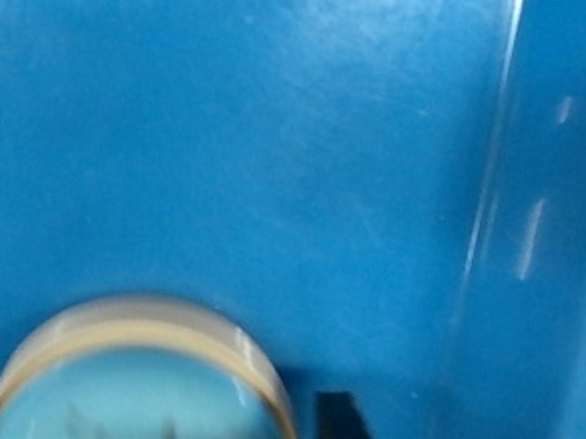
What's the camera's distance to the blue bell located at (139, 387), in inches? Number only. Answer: 5.2
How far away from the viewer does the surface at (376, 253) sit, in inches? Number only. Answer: 6.3
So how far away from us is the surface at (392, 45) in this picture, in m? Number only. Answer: 0.149
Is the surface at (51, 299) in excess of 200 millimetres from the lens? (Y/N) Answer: N
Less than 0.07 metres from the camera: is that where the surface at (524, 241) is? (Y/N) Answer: N
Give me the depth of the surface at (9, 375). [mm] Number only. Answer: 144
